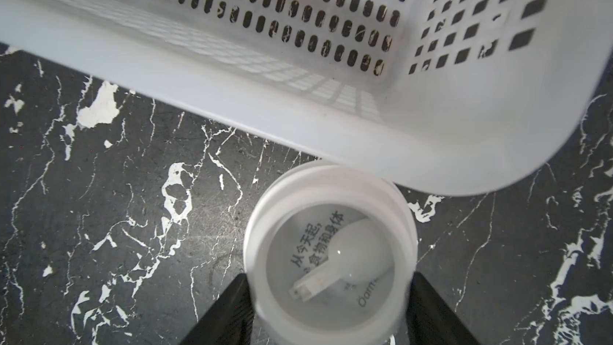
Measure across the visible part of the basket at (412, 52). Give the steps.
Physical size ≈ 16.2 cm
Edges: (50, 58), (606, 58)
Apparent size = 606 − 50 = 556 px
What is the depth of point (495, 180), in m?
0.072
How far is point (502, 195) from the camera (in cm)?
17.6
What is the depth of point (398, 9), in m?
0.163
